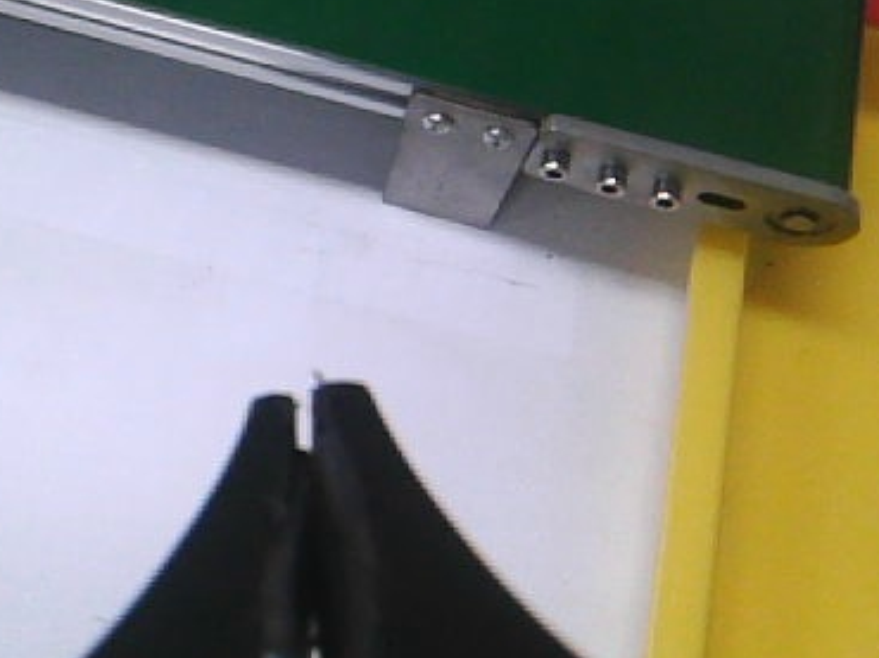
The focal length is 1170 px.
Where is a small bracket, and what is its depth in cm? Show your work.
Location: (462, 153)
Opposite edges: (399, 144), (516, 177)
Size in the image = √((516 − 399)² + (177 − 144)²) = 122 px
Actual size ≈ 3.3 cm
Distance = focal length × actual size / size in the image = 1170 × 3.3 / 122 = 31.6 cm
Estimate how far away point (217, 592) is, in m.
0.078
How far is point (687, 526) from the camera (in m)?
0.296
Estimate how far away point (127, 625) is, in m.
0.075
